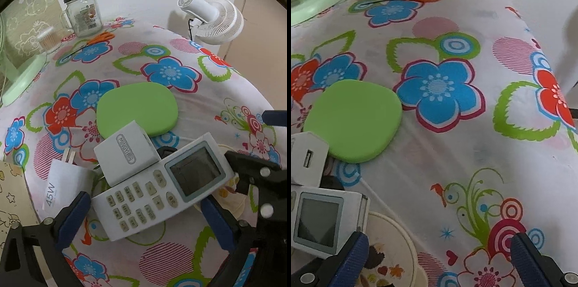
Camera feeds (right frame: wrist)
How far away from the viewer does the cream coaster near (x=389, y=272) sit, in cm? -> 11.3 cm from the camera.
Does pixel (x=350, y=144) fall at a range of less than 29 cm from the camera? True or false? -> true
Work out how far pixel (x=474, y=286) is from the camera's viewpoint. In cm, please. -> 11.4 cm, roughly.
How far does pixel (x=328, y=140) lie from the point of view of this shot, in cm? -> Approximately 15.8 cm.
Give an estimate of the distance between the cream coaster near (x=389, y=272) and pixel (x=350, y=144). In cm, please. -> Around 9.9 cm.
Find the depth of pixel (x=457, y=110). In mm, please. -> Pixel (x=457, y=110) sits about 171 mm away.
